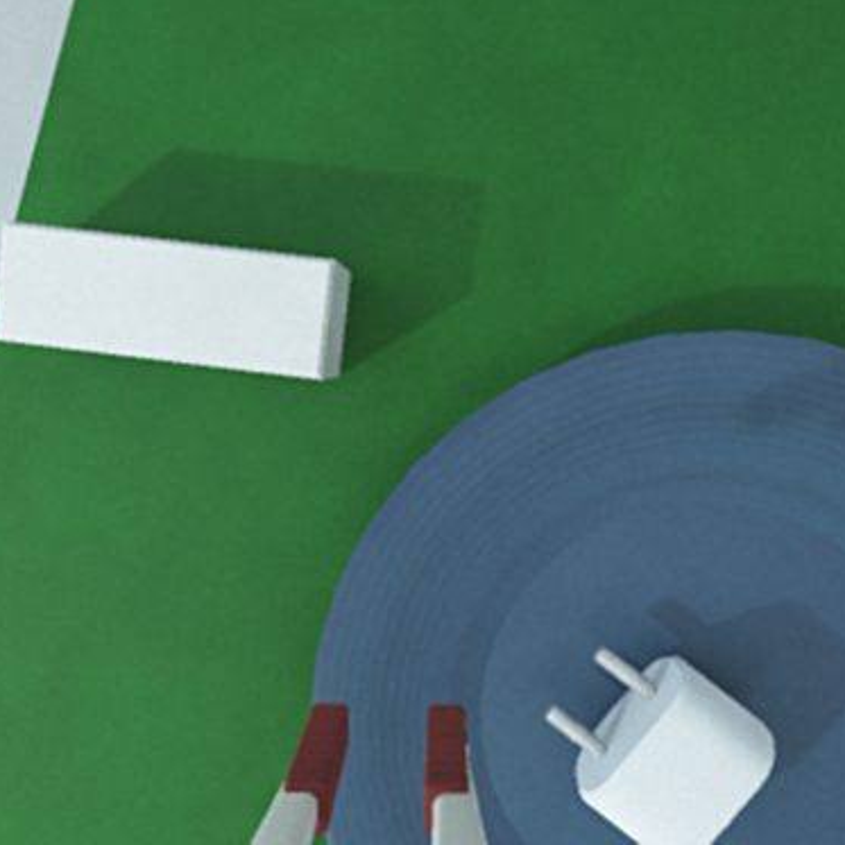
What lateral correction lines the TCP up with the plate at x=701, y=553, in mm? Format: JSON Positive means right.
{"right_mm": 75}
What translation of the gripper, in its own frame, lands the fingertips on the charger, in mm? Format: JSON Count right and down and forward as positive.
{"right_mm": 61, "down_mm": 29, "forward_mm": 45}
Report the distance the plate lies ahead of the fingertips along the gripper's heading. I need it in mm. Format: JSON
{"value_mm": 71}
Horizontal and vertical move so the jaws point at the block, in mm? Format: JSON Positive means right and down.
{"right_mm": -53, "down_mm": -74}
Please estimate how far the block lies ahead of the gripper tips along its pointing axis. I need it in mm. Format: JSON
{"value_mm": 51}
